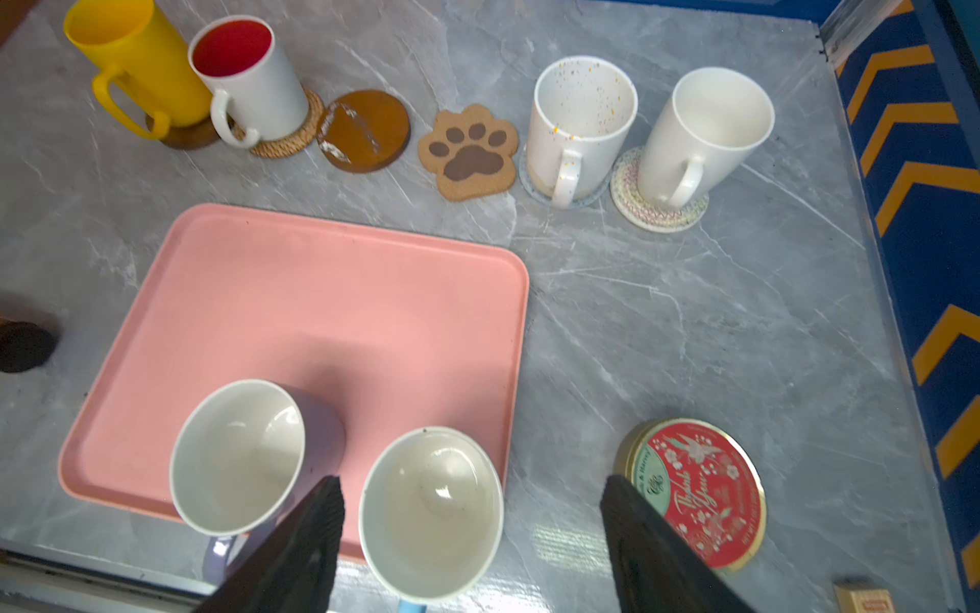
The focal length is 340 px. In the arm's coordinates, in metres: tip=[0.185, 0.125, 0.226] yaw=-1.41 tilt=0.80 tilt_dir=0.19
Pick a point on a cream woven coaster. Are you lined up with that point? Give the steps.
Cream woven coaster: at (657, 212)
Spot straight below the gripper: (480, 456)
Gap right in the image ~ 0.190 m
Gap up in the image ~ 0.217 m
Image right, in the arm's axes = (cos(yaw), sin(yaw)) = (cos(-1.41), sin(-1.41)) = (0.160, -0.987)
Image up, in the arm's axes = (-sin(yaw), cos(yaw)) = (0.987, 0.160)
Move = gap right * image right + gap up * image up = 0.190 * (0.160, -0.987) + 0.217 * (0.987, 0.160) = (0.245, -0.153) m
Goal = tip + move = (0.185, 0.125) + (0.245, -0.153) = (0.430, -0.028) m
Length of the move = sqrt(0.245**2 + (-0.153)**2) = 0.289 m
Lined up (within 0.02 m)? 0.289 >= 0.02, so no
